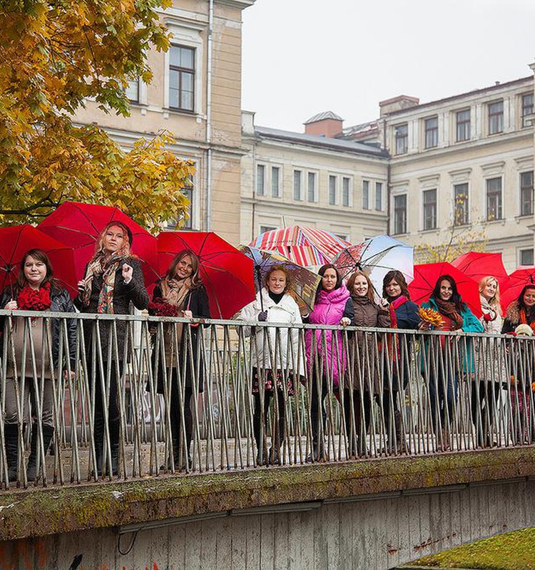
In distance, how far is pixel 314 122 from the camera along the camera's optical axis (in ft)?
235

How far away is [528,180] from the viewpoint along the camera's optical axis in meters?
58.3

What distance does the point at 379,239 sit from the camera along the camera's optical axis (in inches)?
535

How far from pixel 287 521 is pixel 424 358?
2241 mm

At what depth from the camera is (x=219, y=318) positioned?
10.9 meters

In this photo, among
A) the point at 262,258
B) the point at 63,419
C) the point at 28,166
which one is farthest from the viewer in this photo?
the point at 28,166

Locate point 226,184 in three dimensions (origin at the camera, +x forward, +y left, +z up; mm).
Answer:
(35250, 1148, 2806)

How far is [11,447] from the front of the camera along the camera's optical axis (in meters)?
8.15

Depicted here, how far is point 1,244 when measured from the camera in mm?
9594

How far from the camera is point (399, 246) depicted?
13.6 meters

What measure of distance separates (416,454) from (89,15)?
5602 millimetres

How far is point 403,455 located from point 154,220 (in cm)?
601

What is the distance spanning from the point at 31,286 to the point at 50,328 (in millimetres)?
678

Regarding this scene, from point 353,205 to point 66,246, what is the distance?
54201 millimetres

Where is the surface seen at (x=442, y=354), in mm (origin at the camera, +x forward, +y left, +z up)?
(11539, -1605, -637)

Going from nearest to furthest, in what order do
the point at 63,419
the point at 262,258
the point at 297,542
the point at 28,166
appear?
the point at 63,419 → the point at 297,542 → the point at 262,258 → the point at 28,166

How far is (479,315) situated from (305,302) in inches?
99.3

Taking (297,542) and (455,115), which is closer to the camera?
(297,542)

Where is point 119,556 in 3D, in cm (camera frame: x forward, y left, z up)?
(846, 99, -182)

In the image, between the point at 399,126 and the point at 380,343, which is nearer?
the point at 380,343

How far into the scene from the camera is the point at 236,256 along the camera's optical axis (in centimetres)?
1054

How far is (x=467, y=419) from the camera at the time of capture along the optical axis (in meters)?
11.8
